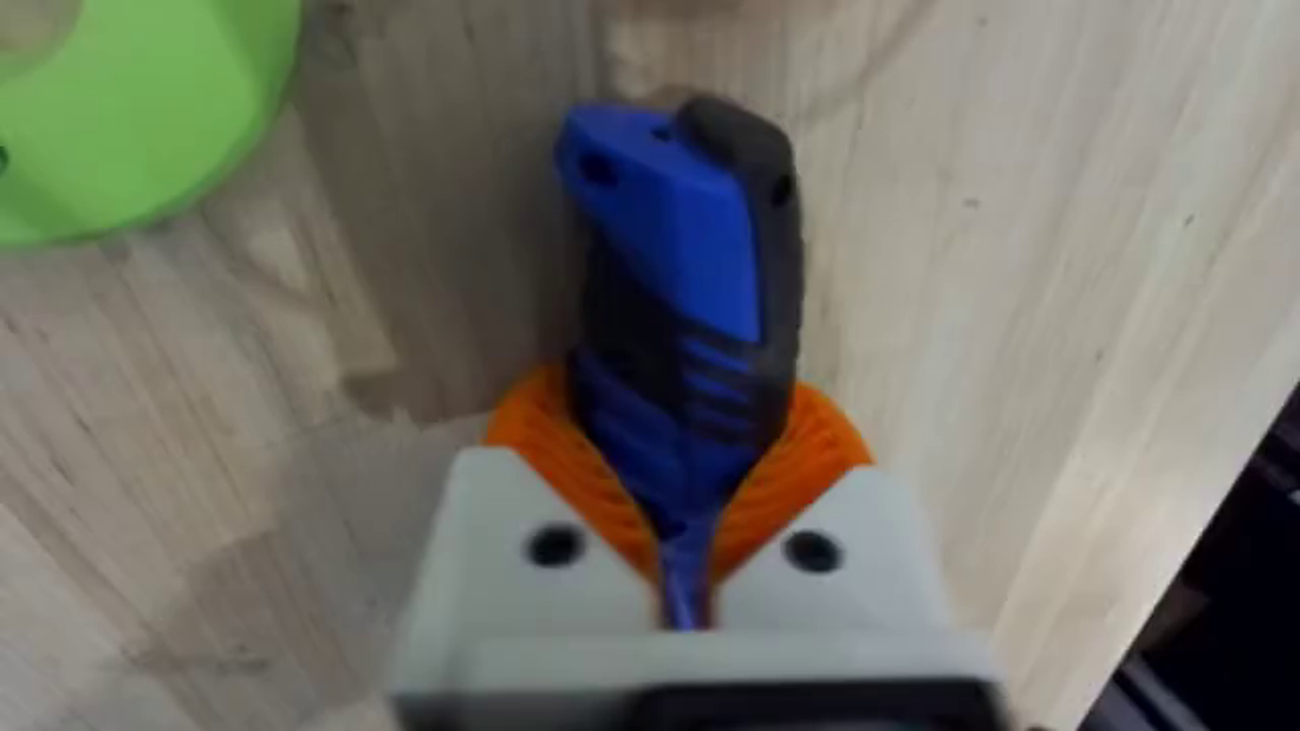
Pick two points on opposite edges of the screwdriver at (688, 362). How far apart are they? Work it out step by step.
Physical span ≈ 5.1 cm
Edge pixels: (569, 369), (796, 356)
Span in pixels = √((796 − 569)² + (369 − 356)²) = 227 px
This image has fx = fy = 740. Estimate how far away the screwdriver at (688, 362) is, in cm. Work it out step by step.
Distance from the camera = focal length × physical span / span in pixels = 740 × 5.1 / 227 = 16.6 cm
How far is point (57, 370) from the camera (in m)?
0.15
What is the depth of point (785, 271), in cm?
15.0
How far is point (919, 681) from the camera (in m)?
0.11
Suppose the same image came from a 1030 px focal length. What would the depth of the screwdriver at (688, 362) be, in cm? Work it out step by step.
Distance from the camera = focal length × physical span / span in pixels = 1030 × 5.1 / 227 = 23.1 cm
